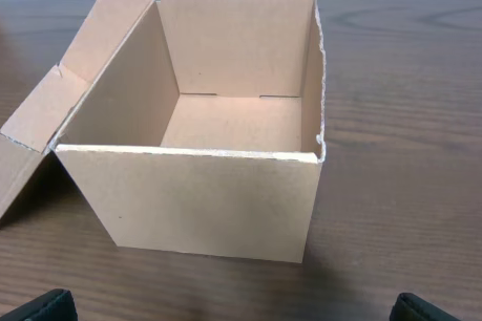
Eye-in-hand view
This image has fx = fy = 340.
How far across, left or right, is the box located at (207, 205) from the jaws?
1.2 cm to the left
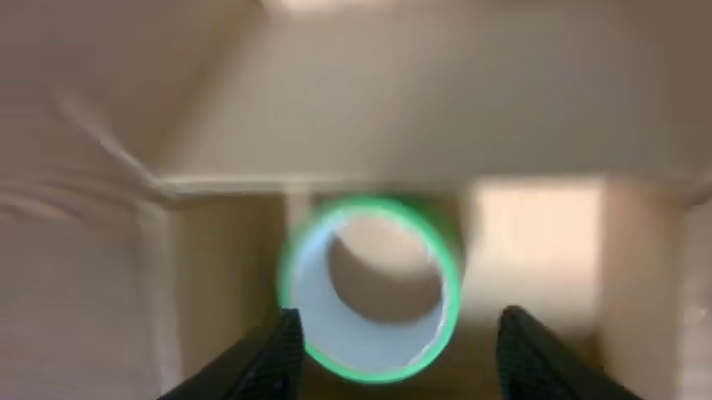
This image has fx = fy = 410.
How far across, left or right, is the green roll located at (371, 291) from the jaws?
1.7 cm to the left
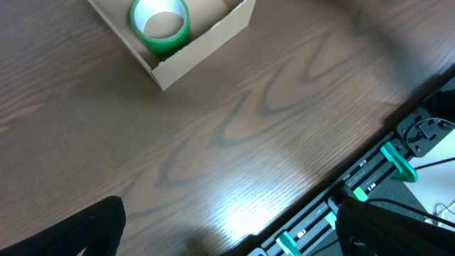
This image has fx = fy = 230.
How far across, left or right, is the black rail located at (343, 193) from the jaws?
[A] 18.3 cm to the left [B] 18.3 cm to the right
B
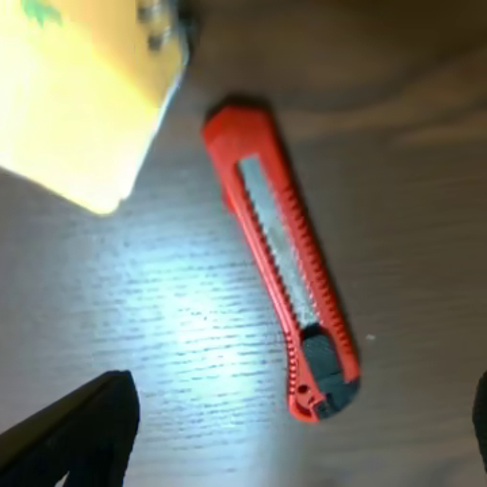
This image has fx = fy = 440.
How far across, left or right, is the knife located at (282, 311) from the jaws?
1.0 cm to the left
